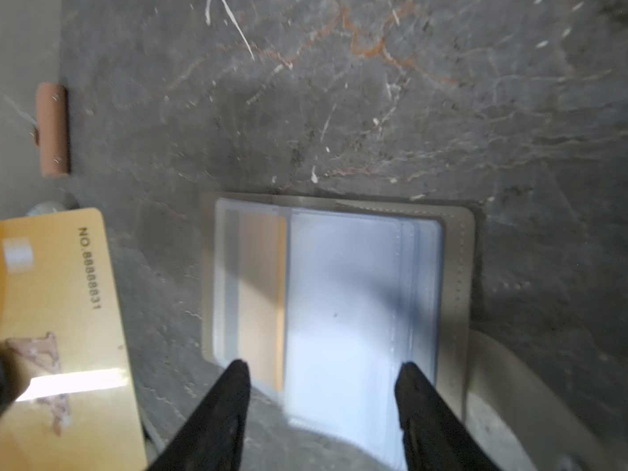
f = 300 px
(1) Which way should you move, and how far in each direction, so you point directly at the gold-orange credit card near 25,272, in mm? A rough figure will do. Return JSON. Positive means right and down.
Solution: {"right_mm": -97, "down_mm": -28}
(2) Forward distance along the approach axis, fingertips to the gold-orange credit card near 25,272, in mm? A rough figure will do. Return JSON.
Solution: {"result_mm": 13}
